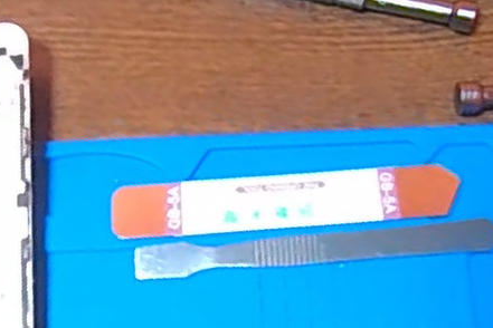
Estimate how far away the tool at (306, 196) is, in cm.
27.2
